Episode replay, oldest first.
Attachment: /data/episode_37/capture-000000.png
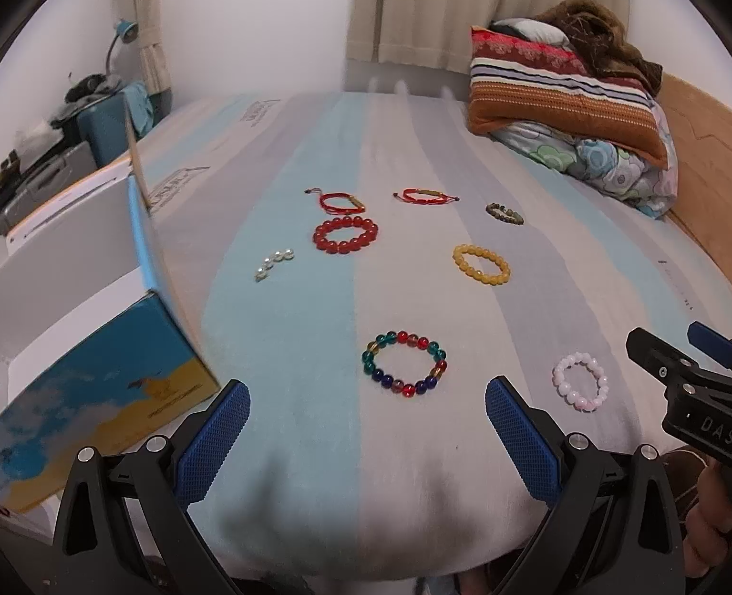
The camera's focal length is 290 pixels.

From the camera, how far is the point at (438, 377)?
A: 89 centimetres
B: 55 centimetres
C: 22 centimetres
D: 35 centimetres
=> C
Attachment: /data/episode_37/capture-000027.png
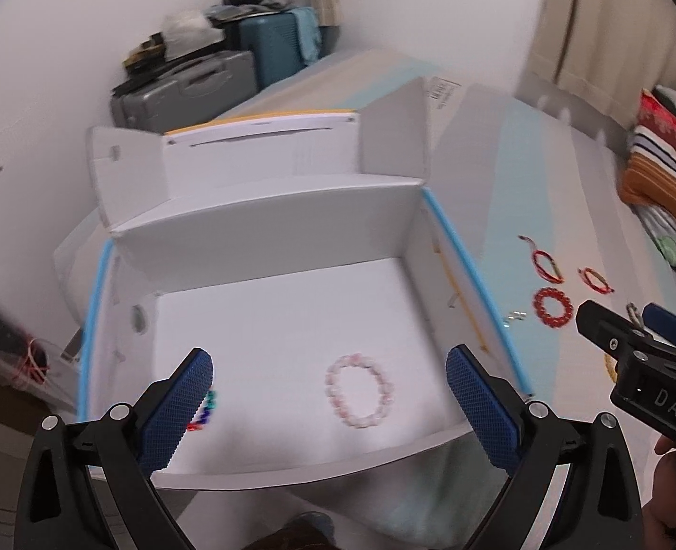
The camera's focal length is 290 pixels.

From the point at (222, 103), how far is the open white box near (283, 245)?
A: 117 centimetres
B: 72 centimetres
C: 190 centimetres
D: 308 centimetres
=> B
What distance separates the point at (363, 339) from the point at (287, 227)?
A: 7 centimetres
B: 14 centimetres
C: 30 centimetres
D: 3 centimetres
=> B
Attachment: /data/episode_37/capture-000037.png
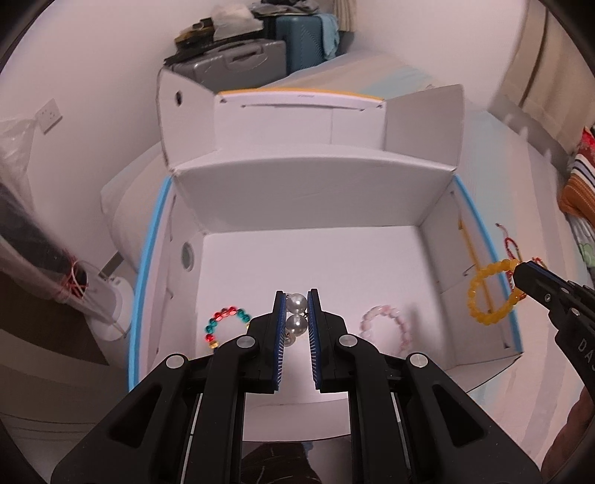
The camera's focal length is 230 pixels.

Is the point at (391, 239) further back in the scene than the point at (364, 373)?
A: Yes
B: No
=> A
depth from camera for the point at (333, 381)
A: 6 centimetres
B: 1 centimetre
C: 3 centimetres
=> A
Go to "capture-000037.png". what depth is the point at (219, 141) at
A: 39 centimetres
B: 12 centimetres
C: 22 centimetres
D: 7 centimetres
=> A
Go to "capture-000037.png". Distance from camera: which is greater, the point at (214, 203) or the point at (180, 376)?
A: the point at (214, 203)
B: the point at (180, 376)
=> A
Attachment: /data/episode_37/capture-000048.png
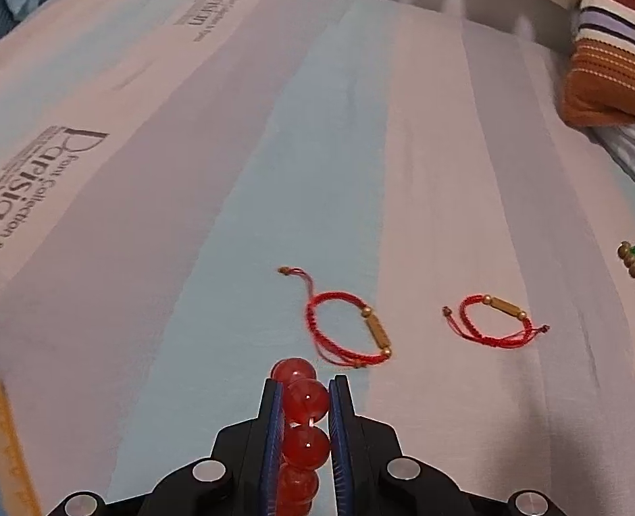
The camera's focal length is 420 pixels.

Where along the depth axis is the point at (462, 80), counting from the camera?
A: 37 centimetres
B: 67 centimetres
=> B
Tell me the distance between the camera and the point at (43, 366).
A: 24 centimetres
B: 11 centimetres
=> A
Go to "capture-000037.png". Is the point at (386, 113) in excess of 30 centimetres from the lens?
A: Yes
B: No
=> A
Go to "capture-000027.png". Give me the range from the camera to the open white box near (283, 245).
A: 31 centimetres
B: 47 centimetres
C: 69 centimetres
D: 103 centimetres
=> A
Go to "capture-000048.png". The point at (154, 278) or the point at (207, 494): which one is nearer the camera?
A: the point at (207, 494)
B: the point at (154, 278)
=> A
